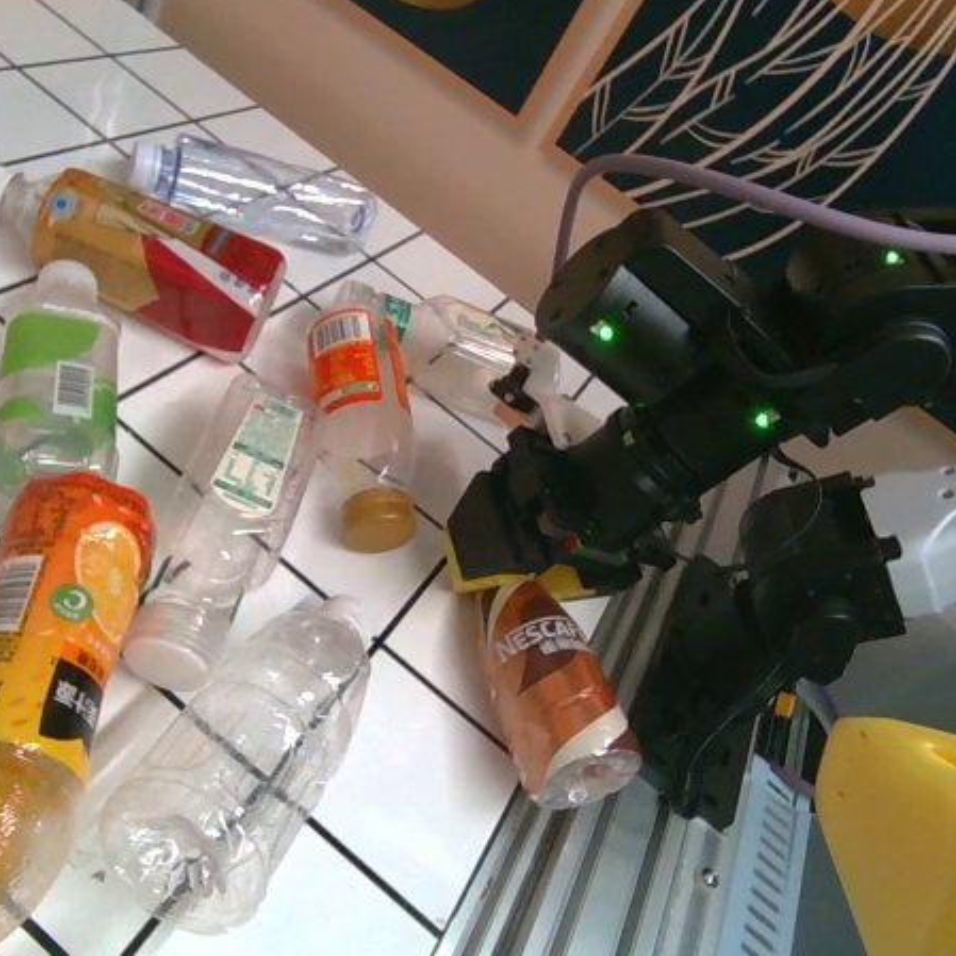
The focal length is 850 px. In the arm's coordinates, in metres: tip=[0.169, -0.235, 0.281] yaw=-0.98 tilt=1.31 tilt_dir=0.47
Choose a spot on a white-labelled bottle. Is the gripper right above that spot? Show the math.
White-labelled bottle: pixel (239, 492)
Spot straight below the gripper: below the image
Offset right in the image ≈ 0.013 m
Offset up in the image ≈ 0.229 m
Image right, in the arm's axes = (cos(yaw), sin(yaw)) = (cos(-0.98), sin(-0.98)) = (0.557, -0.830)
Image up, in the arm's axes = (-sin(yaw), cos(yaw)) = (0.830, 0.557)
Move = offset right × image right + offset up × image up = 0.013 × (0.557, -0.830) + 0.229 × (0.830, 0.557) = (0.197, 0.117) m
Goal = tip + move = (0.169, -0.235) + (0.197, 0.117) = (0.366, -0.118) m
Distance to move = √(0.197² + 0.117²) = 0.229 m
Lined up (within 0.02 m)? 0.229 ≥ 0.02, so no
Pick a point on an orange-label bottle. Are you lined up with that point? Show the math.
Orange-label bottle: pixel (69, 573)
Spot straight below the gripper: below the image
Offset right in the image ≈ -0.047 m
Offset up in the image ≈ 0.160 m
Image right, in the arm's axes = (cos(yaw), sin(yaw)) = (cos(-0.98), sin(-0.98)) = (0.557, -0.830)
Image up, in the arm's axes = (-sin(yaw), cos(yaw)) = (0.830, 0.557)
Move = offset right × image right + offset up × image up = -0.047 × (0.557, -0.830) + 0.160 × (0.830, 0.557) = (0.107, 0.128) m
Goal = tip + move = (0.169, -0.235) + (0.107, 0.128) = (0.276, -0.107) m
Distance to move = √(0.107² + 0.128²) = 0.167 m
Lined up (within 0.02 m)? 0.167 ≥ 0.02, so no
